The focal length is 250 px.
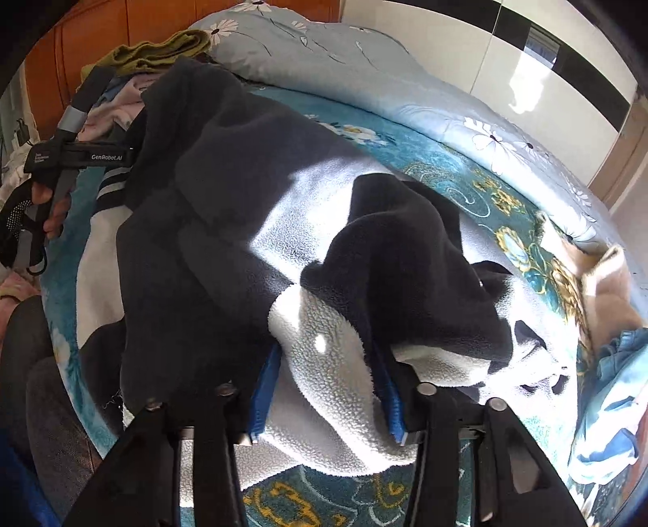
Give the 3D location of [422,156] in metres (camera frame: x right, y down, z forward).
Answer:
(0.178, -0.218, 0.379)

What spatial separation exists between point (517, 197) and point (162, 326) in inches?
23.41

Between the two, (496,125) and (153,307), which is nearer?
(153,307)

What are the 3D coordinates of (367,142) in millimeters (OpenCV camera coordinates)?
(78, -237, 381)

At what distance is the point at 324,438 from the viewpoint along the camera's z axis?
88 mm

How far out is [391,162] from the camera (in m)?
0.348

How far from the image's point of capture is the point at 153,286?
14.5cm

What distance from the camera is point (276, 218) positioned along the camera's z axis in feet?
0.505

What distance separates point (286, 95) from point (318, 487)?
72.2cm

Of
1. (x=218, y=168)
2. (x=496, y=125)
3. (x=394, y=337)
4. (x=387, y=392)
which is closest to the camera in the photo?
(x=387, y=392)

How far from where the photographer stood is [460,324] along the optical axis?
107mm

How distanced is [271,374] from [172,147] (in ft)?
0.765

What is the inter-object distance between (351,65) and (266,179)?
832 mm

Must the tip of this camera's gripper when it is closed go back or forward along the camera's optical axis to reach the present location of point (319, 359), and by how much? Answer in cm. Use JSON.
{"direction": "back", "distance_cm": 3.5}

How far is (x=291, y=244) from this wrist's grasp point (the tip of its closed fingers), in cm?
6.3

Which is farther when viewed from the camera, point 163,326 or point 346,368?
point 163,326

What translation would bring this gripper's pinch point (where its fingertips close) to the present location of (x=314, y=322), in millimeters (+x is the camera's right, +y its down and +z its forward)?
(-4, -18, -28)

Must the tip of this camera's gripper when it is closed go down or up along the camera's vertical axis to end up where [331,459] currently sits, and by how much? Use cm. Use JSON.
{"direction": "down", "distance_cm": 3.6}

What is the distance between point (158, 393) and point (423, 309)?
15.3 centimetres

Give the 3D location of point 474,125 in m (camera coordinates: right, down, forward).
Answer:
(0.352, -0.353, 0.414)

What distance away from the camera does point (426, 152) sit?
0.393 m

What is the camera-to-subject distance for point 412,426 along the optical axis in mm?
61

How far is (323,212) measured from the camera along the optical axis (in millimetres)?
153

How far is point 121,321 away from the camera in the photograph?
145 millimetres

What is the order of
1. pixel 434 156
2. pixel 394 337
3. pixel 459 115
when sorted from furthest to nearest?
pixel 459 115, pixel 434 156, pixel 394 337

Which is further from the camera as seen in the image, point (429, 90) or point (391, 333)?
point (429, 90)

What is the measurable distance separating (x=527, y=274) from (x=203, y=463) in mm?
372
